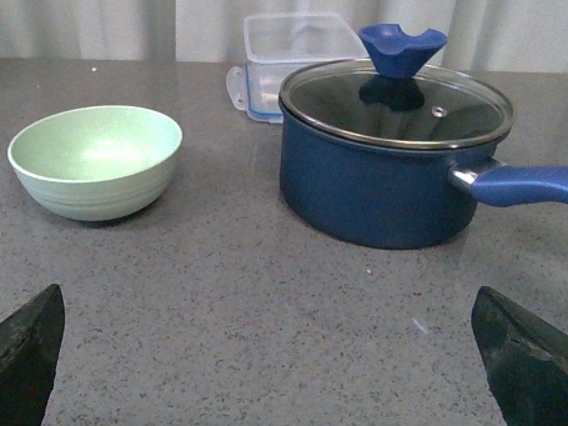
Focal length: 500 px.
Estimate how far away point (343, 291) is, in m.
0.325
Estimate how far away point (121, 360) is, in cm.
27.8
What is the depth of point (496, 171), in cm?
30.5
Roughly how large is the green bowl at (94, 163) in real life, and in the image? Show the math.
Actual span ≈ 12.1 cm
Opposite edges: (10, 163), (176, 163)
Span in pixels = 176 - 10 = 166 px
